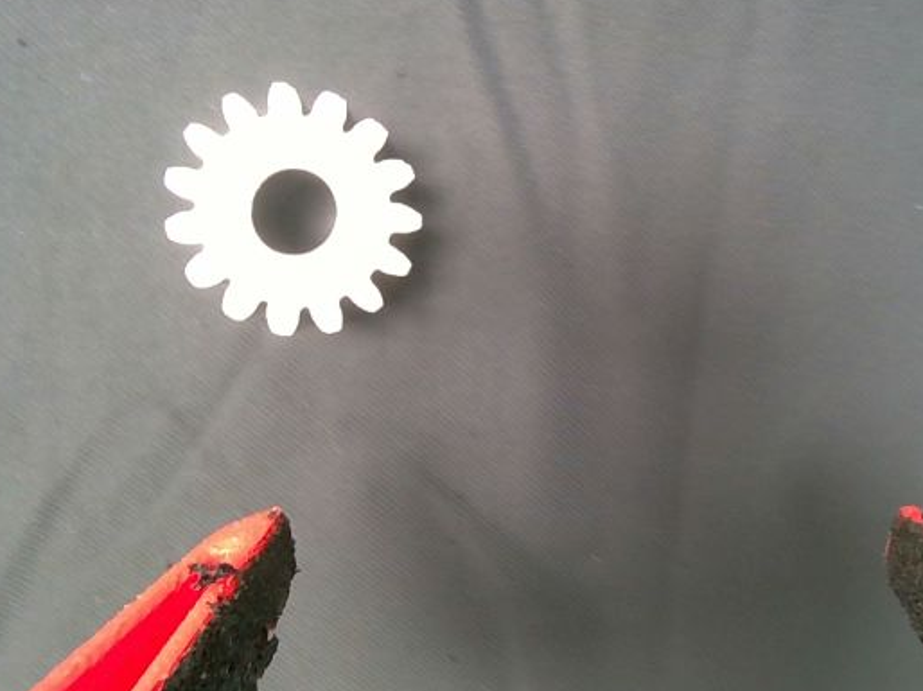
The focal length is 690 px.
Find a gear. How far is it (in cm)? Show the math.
Pixel: (284, 144)
Opposite edges: (288, 84), (297, 325)
Size in the image = √((297 − 288)² + (325 − 84)²) = 241 px
True size ≈ 4.3 cm
Depth = focal length × true size ÷ size in the image = 690 × 4.3 ÷ 241 = 12.3 cm
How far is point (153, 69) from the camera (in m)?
0.14
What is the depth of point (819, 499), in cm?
16.4
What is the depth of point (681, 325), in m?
0.16
